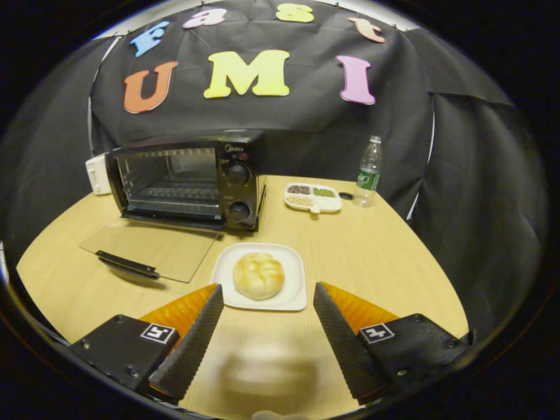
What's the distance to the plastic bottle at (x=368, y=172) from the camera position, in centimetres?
approx. 46.3 centimetres
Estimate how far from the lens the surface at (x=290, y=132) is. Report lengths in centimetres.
approx. 67.9 centimetres
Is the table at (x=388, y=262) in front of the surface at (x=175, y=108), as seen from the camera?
yes
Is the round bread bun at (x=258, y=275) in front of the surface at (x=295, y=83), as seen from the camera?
yes
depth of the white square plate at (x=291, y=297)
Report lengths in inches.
approx. 9.9 inches
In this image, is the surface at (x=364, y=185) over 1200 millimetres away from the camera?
no
